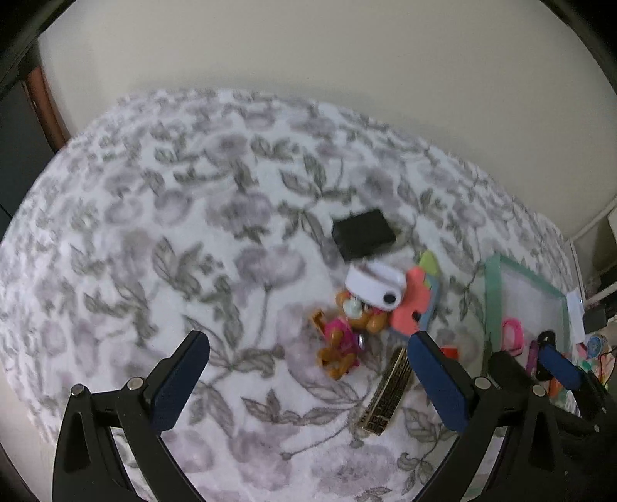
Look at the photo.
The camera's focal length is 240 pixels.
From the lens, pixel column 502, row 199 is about 0.32 metres away.
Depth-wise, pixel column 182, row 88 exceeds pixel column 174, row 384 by 0.31 metres.
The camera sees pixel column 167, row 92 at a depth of 0.38 metres.
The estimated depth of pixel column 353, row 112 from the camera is 0.36 metres.
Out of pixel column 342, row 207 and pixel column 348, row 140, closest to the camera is pixel column 342, row 207.
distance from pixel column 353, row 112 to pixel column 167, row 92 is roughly 0.44 metres
